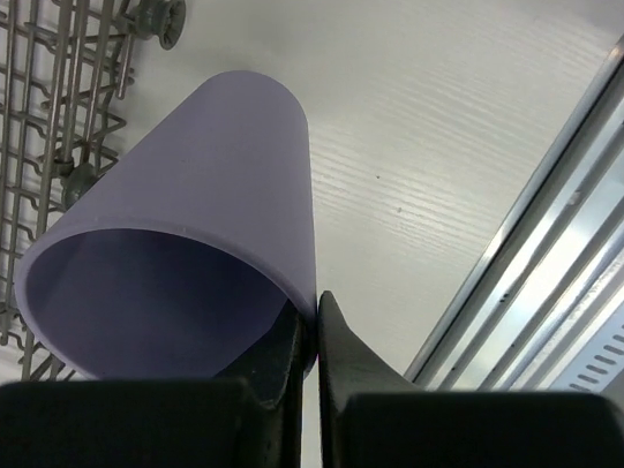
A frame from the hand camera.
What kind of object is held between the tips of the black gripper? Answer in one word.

Cup

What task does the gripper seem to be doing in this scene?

Loading or unloading a dishwasher

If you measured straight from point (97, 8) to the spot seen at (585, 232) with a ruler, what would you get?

About 0.348 m.

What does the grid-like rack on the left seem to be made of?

It seems to be made of metal wire.

